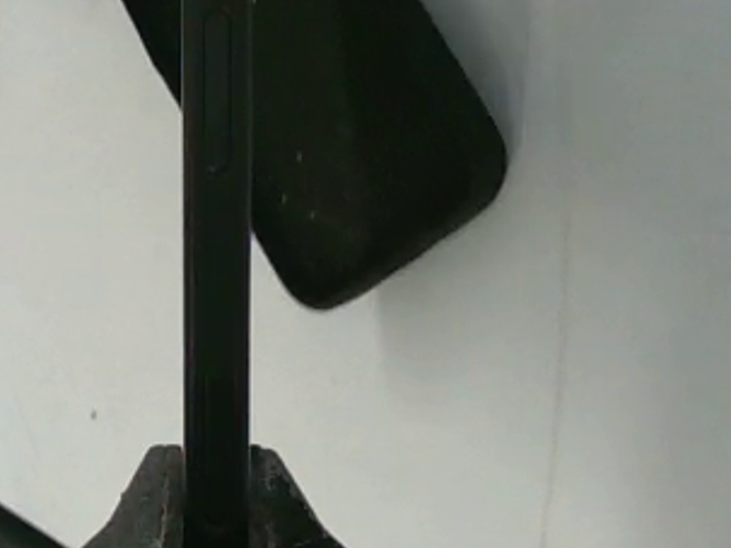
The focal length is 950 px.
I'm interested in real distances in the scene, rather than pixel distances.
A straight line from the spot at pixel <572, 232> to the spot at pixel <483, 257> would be 0.024m long.
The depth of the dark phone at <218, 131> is 0.105m.
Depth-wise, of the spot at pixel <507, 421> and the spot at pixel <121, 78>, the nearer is the spot at pixel <507, 421>.
